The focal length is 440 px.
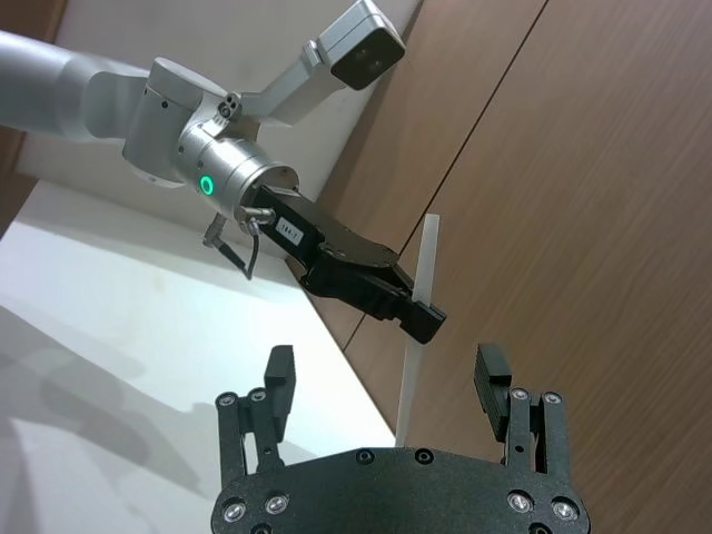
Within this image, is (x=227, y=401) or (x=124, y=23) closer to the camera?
(x=227, y=401)

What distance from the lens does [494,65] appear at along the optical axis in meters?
0.619

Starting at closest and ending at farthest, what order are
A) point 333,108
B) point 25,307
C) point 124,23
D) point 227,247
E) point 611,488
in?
point 227,247 < point 611,488 < point 25,307 < point 124,23 < point 333,108

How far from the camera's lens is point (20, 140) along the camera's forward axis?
720 millimetres

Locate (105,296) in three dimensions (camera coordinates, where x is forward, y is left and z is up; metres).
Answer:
(0.538, 0.314, -0.037)

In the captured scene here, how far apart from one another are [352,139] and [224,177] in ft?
2.168

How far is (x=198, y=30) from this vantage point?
752 millimetres

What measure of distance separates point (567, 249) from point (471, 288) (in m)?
0.134

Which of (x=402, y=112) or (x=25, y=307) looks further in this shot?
(x=402, y=112)

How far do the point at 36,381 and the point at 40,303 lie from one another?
12.2 cm

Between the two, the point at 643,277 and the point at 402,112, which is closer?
the point at 643,277

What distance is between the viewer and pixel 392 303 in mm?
251

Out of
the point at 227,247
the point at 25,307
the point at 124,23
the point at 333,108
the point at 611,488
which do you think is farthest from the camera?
the point at 333,108

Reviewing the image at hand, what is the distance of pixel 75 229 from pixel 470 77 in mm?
630

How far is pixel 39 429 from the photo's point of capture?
1.150 feet

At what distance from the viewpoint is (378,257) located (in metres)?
0.279

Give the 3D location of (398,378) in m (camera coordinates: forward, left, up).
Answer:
(0.627, -0.058, -0.161)

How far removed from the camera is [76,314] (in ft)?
1.594

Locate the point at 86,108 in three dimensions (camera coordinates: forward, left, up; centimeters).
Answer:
(32.1, 20.1, 11.7)

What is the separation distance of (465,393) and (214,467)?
0.298 meters

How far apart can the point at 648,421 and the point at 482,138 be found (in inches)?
15.66

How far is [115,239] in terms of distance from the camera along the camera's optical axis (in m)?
0.673

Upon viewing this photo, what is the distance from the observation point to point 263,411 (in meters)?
0.146
